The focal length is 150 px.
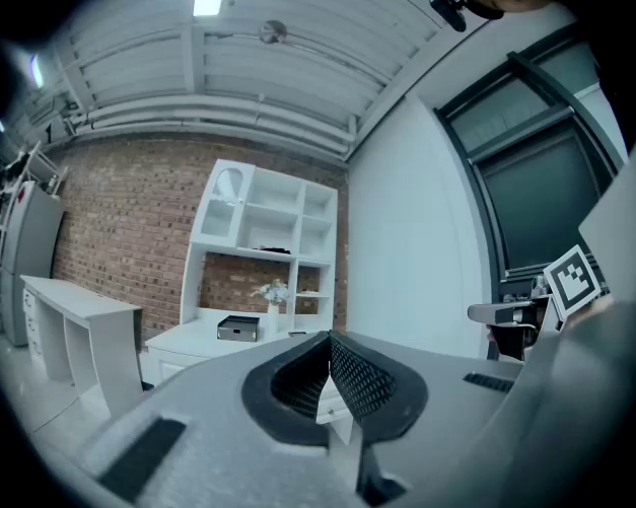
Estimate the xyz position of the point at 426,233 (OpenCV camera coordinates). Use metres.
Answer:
(0.630, -0.120, 0.776)

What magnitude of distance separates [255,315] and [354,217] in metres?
1.290

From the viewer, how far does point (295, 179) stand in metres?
1.151

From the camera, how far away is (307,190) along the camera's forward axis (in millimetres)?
1254

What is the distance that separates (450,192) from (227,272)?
5.173 ft

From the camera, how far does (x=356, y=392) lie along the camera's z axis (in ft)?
0.215

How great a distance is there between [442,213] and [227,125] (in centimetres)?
197.7

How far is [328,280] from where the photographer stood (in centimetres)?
115.3

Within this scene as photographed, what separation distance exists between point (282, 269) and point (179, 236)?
91.1 centimetres

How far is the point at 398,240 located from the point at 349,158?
1414 mm

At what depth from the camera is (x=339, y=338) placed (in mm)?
96

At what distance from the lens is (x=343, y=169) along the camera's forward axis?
177.0 cm

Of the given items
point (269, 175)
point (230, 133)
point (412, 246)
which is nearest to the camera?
point (412, 246)

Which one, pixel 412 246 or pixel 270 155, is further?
pixel 270 155

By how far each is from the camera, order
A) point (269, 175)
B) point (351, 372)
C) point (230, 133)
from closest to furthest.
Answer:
point (351, 372) < point (269, 175) < point (230, 133)

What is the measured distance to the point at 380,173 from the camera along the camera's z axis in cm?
121.0

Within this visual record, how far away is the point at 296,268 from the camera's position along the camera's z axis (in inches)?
40.41

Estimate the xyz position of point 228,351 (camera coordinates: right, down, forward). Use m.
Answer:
(-0.381, 0.412, 0.535)

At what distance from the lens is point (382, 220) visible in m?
1.141

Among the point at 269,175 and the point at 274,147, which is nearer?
the point at 269,175

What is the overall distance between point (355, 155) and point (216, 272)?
1921 millimetres

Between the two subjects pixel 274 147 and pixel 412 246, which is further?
pixel 274 147

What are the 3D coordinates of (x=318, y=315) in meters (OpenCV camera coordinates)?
(-0.001, 0.514, 1.218)
